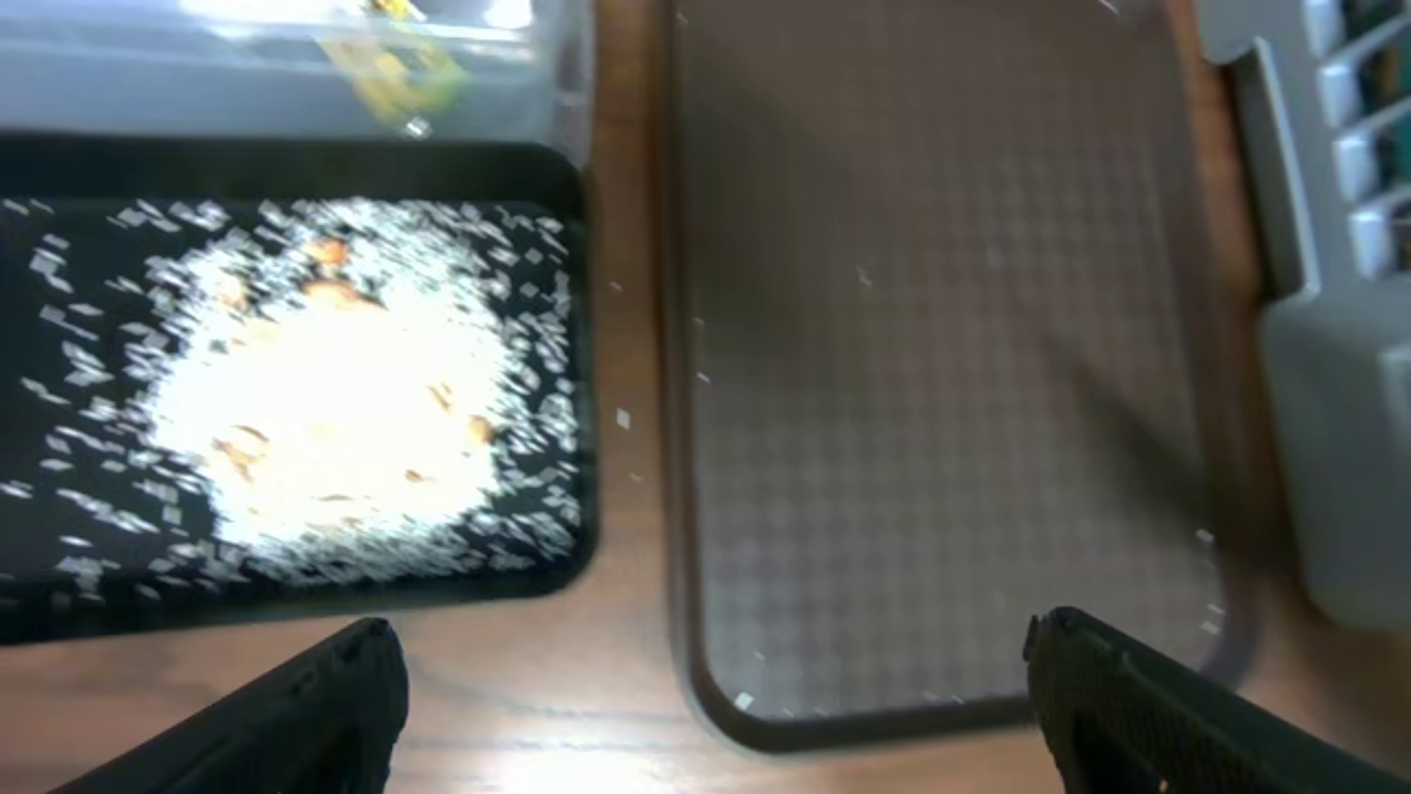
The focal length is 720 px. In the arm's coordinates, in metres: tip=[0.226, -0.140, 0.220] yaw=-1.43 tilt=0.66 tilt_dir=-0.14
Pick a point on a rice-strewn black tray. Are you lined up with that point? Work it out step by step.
Rice-strewn black tray: pixel (104, 574)
Where the gripper would land if lowered straight down: (600, 564)
Error right in the picture ≈ -0.191 m
Error up in the picture ≈ -0.003 m
Picture right, in the arm's axes = (cos(yaw), sin(yaw)) = (cos(-1.43), sin(-1.43)) = (0.140, -0.990)
Picture up, in the arm's axes = (-sin(yaw), cos(yaw)) = (0.990, 0.140)
Move = error right × picture right + error up × picture up = -0.191 × (0.140, -0.990) + (-0.003) × (0.990, 0.140) = (-0.030, 0.189) m
New position = tip + move = (0.226, -0.140) + (-0.030, 0.189) = (0.196, 0.049) m
Length of the move = √((-0.030)² + 0.189²) = 0.191 m
Lined up (within 0.02 m)? 0.191 ≥ 0.02, so no
